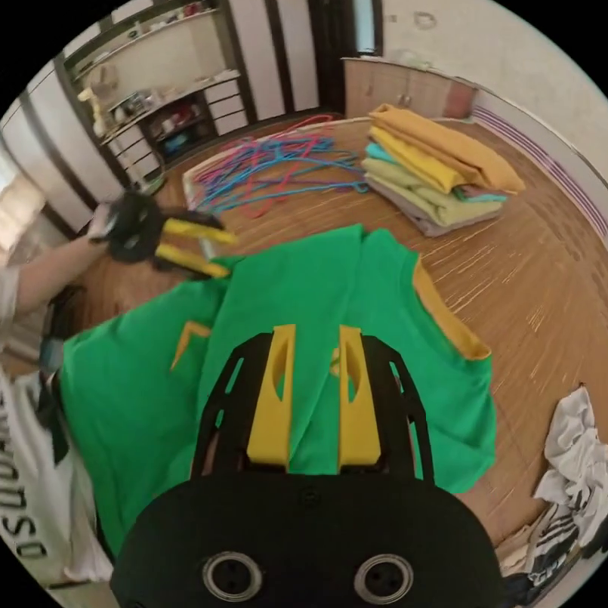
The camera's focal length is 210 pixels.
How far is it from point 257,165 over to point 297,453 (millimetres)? 647
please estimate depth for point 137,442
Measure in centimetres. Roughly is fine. 20
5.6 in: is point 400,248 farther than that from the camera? Yes
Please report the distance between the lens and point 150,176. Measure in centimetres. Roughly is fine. 186
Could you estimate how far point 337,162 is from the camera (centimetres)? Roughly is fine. 52
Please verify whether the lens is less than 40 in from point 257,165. Yes
